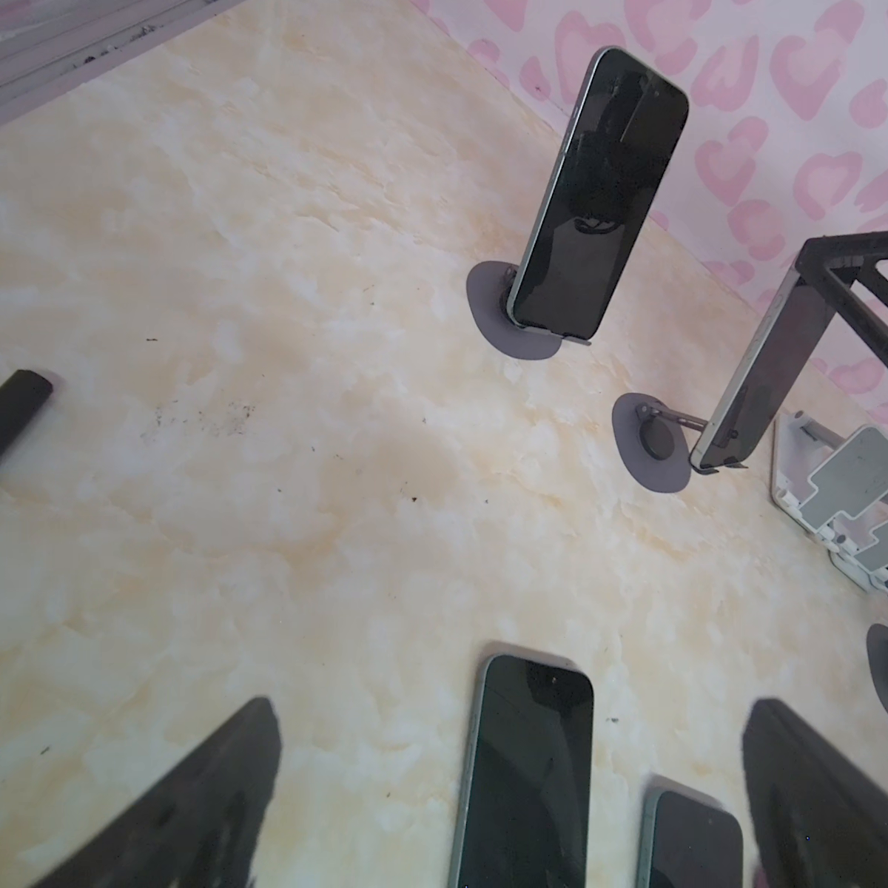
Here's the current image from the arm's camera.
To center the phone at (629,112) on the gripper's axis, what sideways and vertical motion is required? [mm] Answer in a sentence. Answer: The sideways and vertical offset from the gripper's axis to the phone at (629,112) is 66 millimetres right and 117 millimetres up.
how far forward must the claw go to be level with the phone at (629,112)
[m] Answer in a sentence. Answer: The fingertips would draw level with the phone at (629,112) after a forward move of 0.264 metres.
